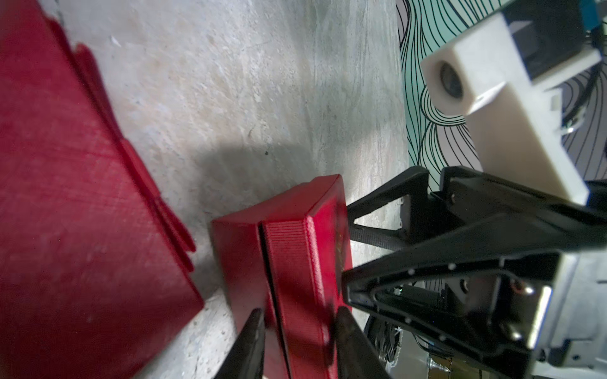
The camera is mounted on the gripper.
Is the gap between the fingertips and the lid at column 296, row 262 smaller than 1 cm? Return JSON. -> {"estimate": false}
